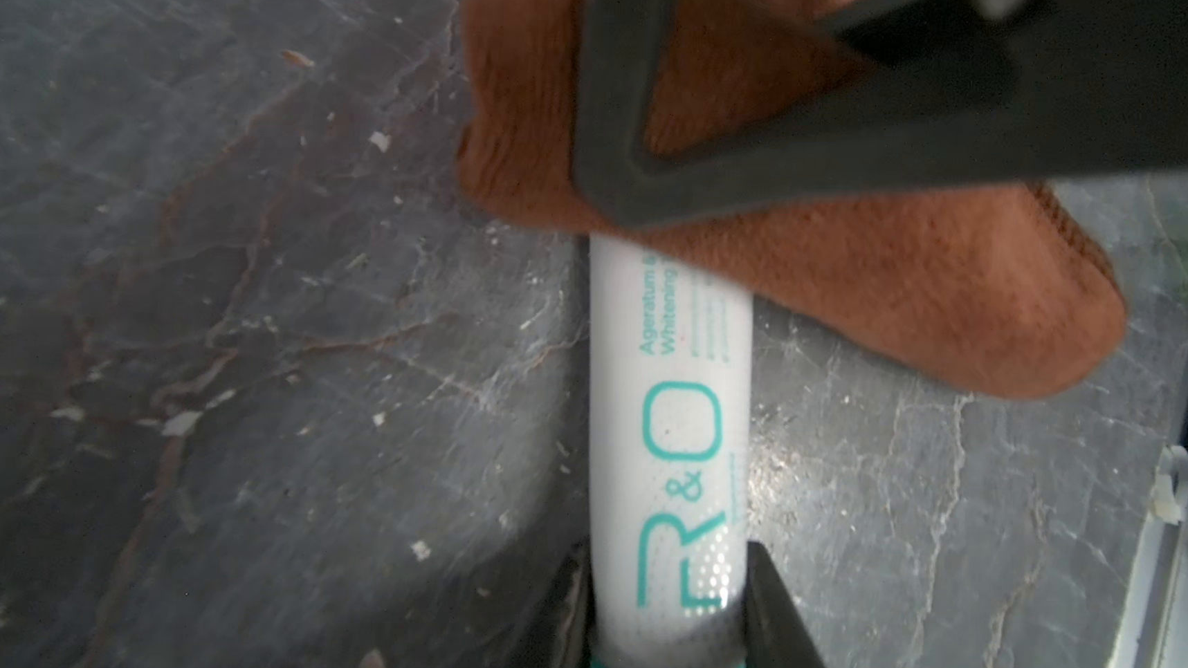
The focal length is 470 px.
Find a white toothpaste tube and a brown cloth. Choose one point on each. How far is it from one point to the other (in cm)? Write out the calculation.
White toothpaste tube: pixel (670, 317), depth ≈ 8.8 cm
Brown cloth: pixel (965, 282), depth ≈ 9.4 cm
Gap across the image ≈ 6.0 cm
Depth gap = 9.4 − 8.8 = 0.6 cm
Distance = √(gap across the image² + depth gap²) = √(6.0² + 0.6²) = 6.0 cm
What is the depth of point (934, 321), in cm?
10.1
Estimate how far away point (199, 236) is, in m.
0.092
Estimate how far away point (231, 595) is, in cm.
8.1
